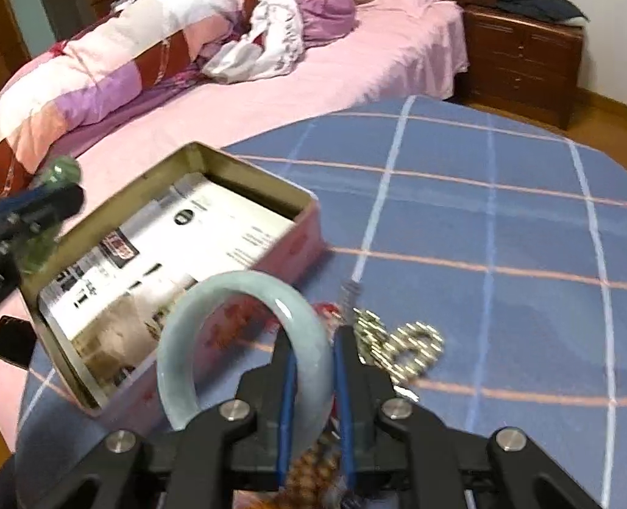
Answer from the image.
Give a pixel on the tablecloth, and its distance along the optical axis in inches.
534,266, 9 inches
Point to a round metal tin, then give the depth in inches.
The camera can't see the round metal tin from here.
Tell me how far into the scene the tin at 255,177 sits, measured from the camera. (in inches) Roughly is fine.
About 11 inches
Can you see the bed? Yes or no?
Yes
